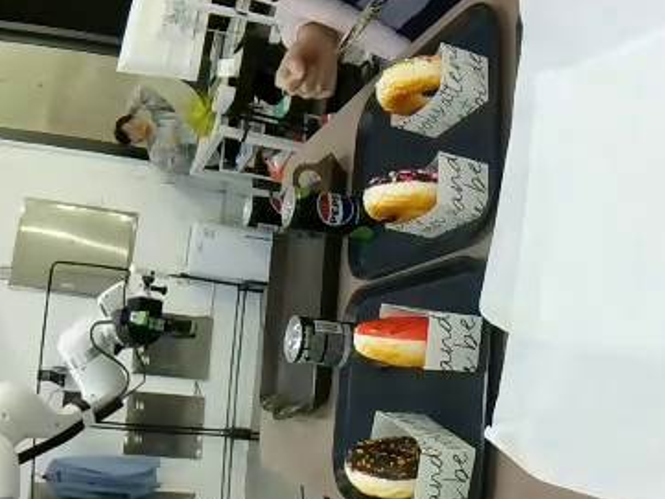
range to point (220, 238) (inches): 94
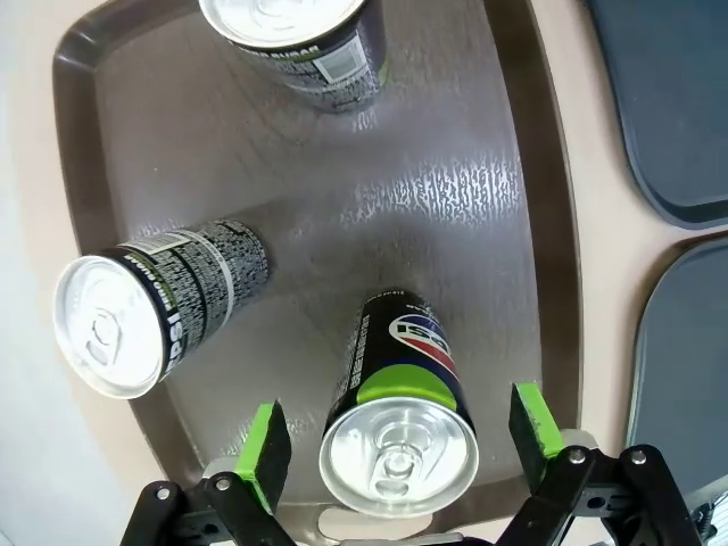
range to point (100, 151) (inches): 8
